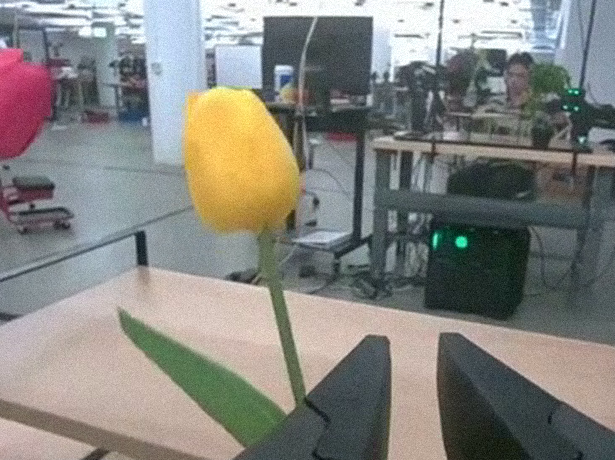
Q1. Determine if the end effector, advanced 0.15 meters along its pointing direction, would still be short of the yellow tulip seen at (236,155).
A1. no

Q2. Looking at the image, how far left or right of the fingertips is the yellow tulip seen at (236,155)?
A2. left by 0.053 meters

